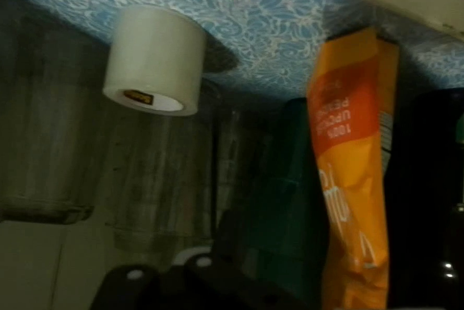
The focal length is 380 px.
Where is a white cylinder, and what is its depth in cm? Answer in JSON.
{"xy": [156, 53], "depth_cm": 22.3}
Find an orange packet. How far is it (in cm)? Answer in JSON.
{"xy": [347, 91], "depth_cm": 22.1}
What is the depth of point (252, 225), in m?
0.336
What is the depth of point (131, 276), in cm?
10.5
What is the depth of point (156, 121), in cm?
36.9
